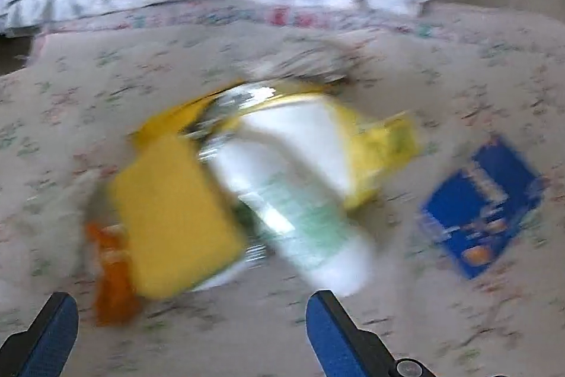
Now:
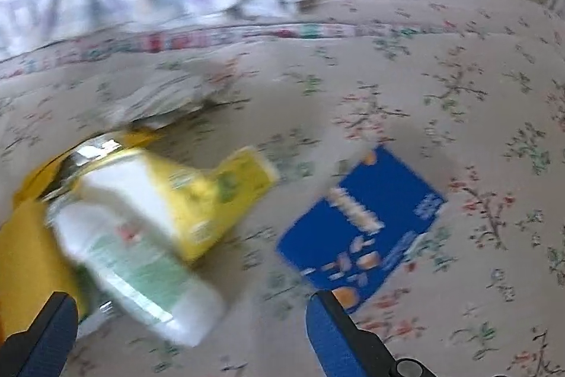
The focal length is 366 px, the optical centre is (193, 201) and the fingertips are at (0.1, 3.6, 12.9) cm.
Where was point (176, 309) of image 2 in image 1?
[342, 252]
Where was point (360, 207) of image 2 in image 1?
[489, 180]
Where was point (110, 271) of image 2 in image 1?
[280, 209]
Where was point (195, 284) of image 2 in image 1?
[358, 231]
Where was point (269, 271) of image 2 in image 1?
[409, 231]
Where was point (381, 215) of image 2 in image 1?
[506, 188]
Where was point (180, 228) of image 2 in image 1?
[354, 173]
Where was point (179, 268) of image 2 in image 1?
[343, 214]
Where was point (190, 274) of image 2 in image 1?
[351, 221]
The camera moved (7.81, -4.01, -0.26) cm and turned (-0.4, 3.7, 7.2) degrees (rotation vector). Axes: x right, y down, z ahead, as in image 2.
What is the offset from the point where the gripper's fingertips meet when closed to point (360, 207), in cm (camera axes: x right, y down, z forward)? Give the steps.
Same point in image 1: (489, 180)
Lens distortion: too large to triangulate
Depth by eye ≈ 19.0 cm
Right of the camera ≈ 9.4 cm
Down from the camera ≈ 0.3 cm
Offset = (right, down, depth) − fingertips = (9.4, 0.3, 19.0) − (0.1, 3.6, 12.9) = (9.3, -3.3, 6.1) cm
Between the fingers? no
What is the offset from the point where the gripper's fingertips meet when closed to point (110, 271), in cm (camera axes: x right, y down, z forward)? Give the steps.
Same point in image 1: (280, 209)
Lens distortion: small
With the camera's turn undone = (280, 209) rotated by (0.4, -3.7, -7.2) degrees = (256, 197)
Disparity in x = 256 − 110 = 146 px
Pixels from centre = 256 − 193 = 63 px
Depth = (focal length × move right − pixels from centre × move ahead) / disparity = (366 × 7.81 − 63 × (-0.26)) / 146 = (2858.46 − (-16.38)) / 146 = 2874.84 / 146 = 19.7 cm
Right of the camera ≈ -4.6 cm
Down from the camera ≈ 3.9 cm
Offset = (right, down, depth) − fingertips = (-4.6, 3.9, 19.7) − (0.1, 3.6, 12.9) = (-4.7, 0.3, 6.8) cm
Between the fingers? no
